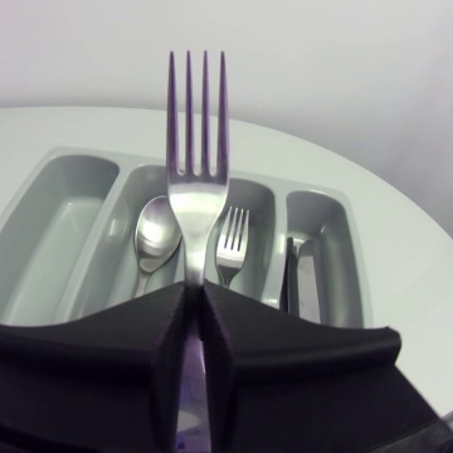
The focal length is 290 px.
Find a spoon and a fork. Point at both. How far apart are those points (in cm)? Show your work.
Spoon: pixel (156, 237), depth ≈ 23.8 cm
Fork: pixel (196, 188), depth ≈ 9.8 cm
Offset across the image ≈ 4.5 cm
Depth offset = 23.8 - 9.8 = 14.0 cm
Total distance = sqrt(offset across the image^2 + depth offset^2) = sqrt(4.5^2 + 14.0^2) = 14.7 cm
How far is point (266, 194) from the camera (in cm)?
23.5
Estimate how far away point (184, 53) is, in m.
0.375
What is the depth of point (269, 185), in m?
0.234
